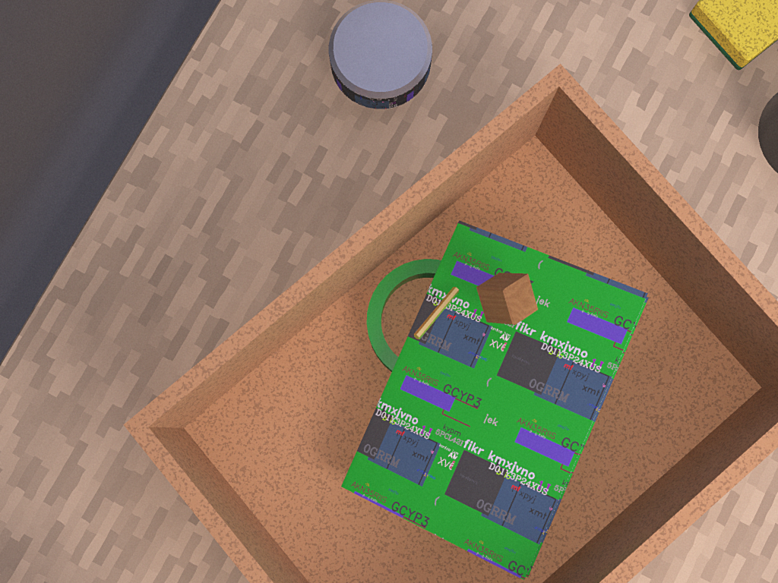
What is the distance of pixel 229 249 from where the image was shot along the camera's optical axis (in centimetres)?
80.5

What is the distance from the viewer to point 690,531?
0.772m

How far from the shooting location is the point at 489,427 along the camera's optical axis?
2.355ft

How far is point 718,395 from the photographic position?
78.5 centimetres

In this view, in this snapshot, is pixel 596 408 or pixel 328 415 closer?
pixel 596 408

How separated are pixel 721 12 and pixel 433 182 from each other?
31.2cm

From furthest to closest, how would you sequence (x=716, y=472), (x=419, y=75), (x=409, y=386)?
(x=419, y=75), (x=409, y=386), (x=716, y=472)

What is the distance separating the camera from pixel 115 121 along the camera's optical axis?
854 mm

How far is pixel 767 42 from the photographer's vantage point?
80.5 cm

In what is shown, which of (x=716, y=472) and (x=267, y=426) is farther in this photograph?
(x=267, y=426)

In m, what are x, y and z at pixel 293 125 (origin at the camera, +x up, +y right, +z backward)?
(0.140, -0.080, -0.821)

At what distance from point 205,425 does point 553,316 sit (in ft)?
0.951

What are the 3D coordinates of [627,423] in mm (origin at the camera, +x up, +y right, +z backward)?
(-106, 192, -781)

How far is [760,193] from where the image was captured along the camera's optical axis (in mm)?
812

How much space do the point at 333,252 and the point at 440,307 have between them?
98 millimetres

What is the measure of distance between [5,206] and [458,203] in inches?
14.05

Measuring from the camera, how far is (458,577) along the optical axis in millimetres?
764

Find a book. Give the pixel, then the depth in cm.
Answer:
(494, 401), 72.0 cm
